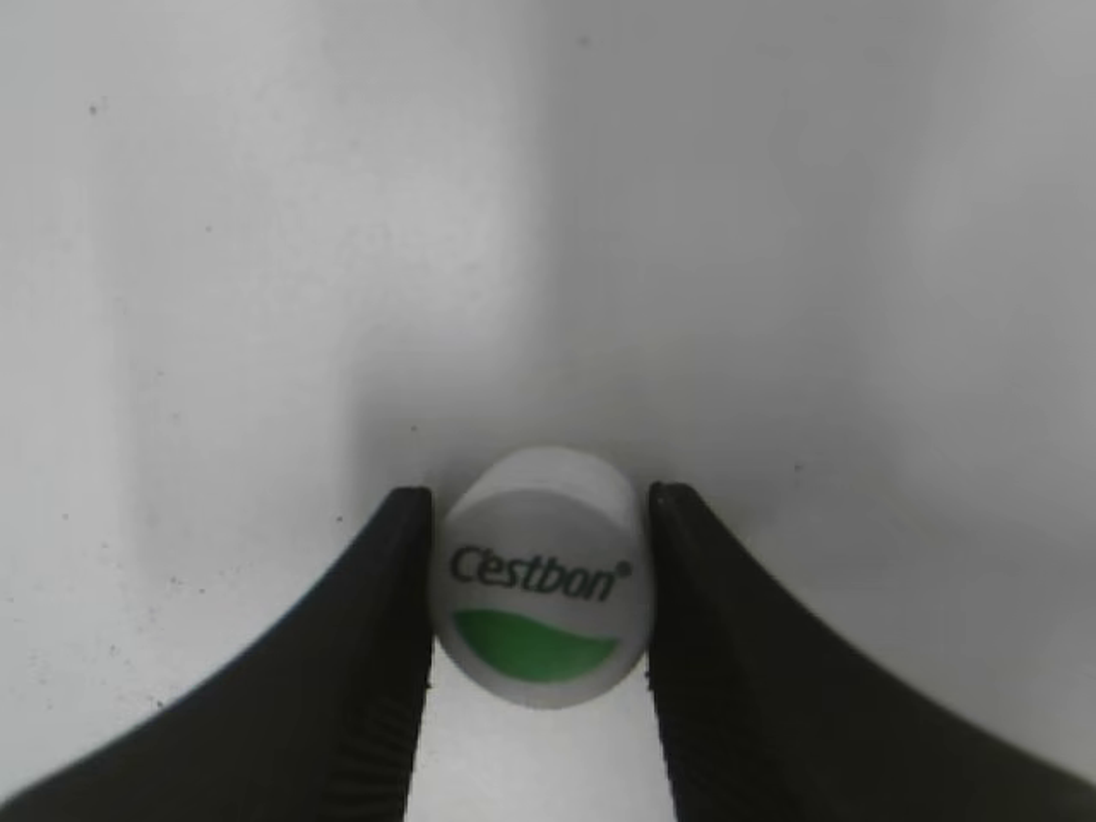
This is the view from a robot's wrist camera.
What's the grasp width for the cap at pixel (540, 572) (inches)? Number only.
=> 1.1
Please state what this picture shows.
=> The picture shows a white and green C'estbon cap between two dark gripper fingers, against a pale, speckled surface.
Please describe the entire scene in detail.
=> A round white cap bearing the word "C'estbon" and a green curved shape is positioned between two dark gripper fingers. The surface behind it is pale grey, with soft shadows and scattered small dark specks. No other distinct objects are visible.
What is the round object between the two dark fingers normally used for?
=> Closing a bottle
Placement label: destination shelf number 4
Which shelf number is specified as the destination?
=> Shelf number 4
